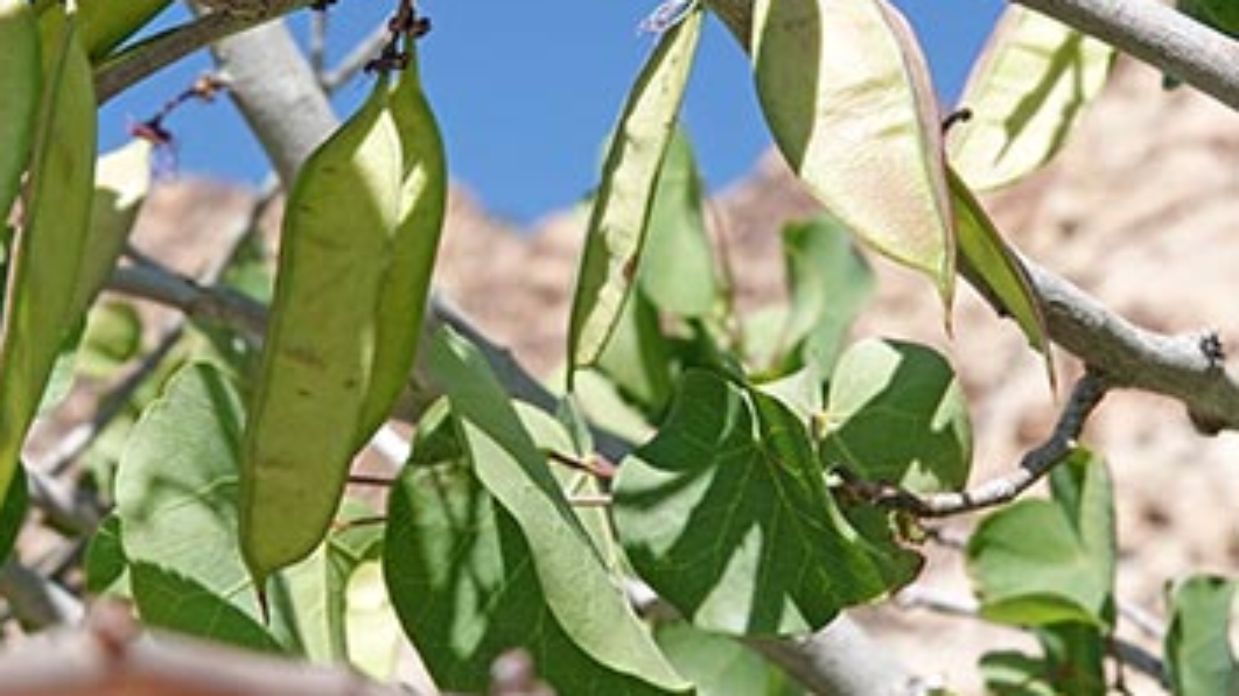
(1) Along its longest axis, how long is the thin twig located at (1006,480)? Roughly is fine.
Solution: 4 centimeters
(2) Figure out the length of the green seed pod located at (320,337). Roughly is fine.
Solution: 7 centimeters
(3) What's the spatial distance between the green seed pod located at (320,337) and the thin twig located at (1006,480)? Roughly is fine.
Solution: 15 centimeters
